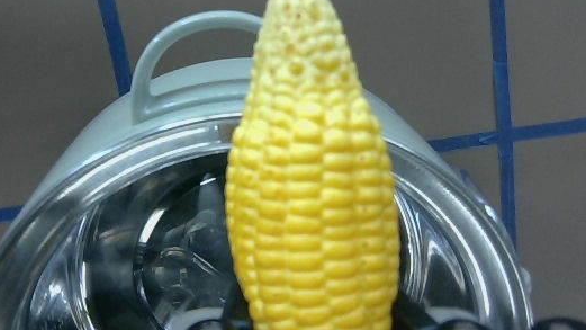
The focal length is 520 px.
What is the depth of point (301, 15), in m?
0.122
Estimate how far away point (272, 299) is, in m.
0.120
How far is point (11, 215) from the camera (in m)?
0.334
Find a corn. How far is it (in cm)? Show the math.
Position in the image: (312, 214)
Edge pixels: (227, 177), (389, 167)
Span in pixels = sqrt((389 - 227)^2 + (177 - 167)^2) = 162 px
Physical span: about 3.9 cm
Distance = focal length * physical span / span in pixels = 520 * 3.9 / 162 = 12.5 cm
